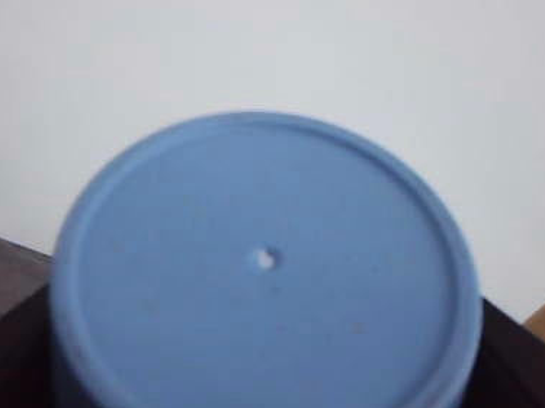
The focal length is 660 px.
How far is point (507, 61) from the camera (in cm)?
73.0
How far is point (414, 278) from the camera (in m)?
0.086
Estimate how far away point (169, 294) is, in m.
0.082
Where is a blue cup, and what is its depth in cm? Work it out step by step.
Location: (266, 302)
Edge pixels: (51, 296), (478, 299)
Apparent size = sqrt((478 - 51)^2 + (299 - 296)^2) = 427 px
Actual size: about 5.4 cm
Distance = focal length * actual size / apparent size = 660 * 5.4 / 427 = 8.3 cm
